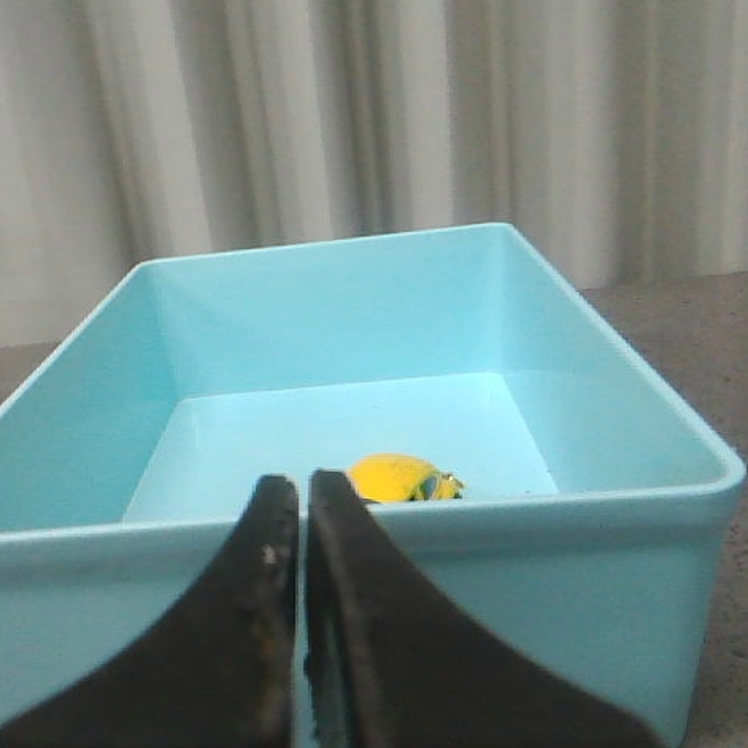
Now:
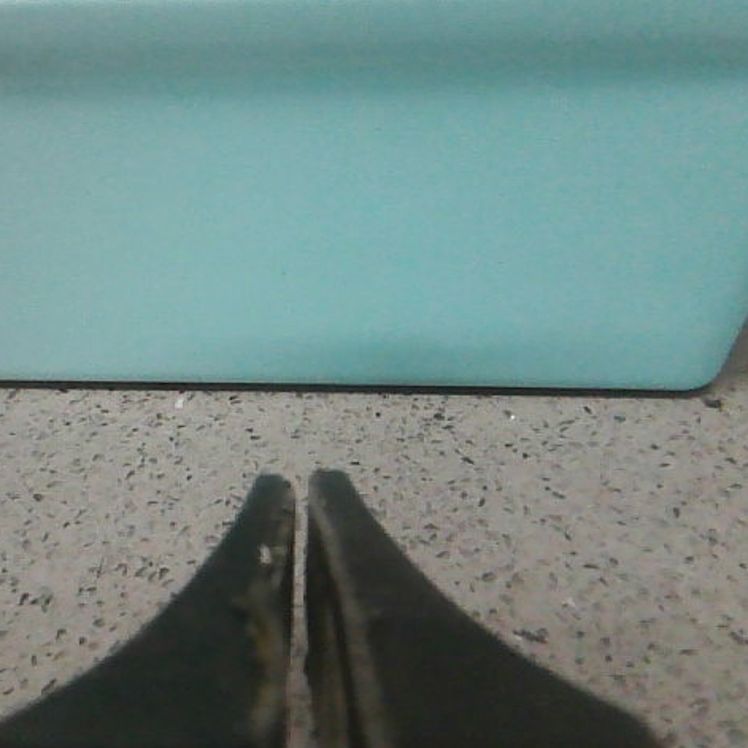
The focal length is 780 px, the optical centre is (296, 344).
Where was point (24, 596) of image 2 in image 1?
out of view
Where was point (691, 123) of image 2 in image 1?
[599, 577]
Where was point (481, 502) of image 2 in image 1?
out of view
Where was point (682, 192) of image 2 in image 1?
[606, 621]
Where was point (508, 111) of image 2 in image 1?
[461, 576]
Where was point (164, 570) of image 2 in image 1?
out of view
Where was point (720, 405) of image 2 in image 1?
out of view
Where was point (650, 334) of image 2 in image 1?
hidden
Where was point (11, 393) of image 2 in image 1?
out of view
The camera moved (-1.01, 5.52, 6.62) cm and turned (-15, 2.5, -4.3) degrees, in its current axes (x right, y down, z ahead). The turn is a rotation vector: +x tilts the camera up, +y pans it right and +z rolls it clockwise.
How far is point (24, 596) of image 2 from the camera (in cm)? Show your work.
In image 1: out of view, so can't triangulate
Depth by eye ≈ 16.6 cm
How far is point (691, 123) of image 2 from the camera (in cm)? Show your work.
In image 1: (599, 577)
Lens distortion: small
Corrected for the turn = (599, 577) rotated by (15, -2.5, 4.3) degrees = (538, 384)
Disparity in y = 384 - 123 = 261 px
Pixels from centre = 384 - 344 = 40 px
Depth = (focal length × move down - pixels from centre × move ahead) / disparity = (780 × 5.52 - 40 × 6.62) / 261 = (4305.6 - 264.8) / 261 = 4040.8 / 261 = 15.5 cm
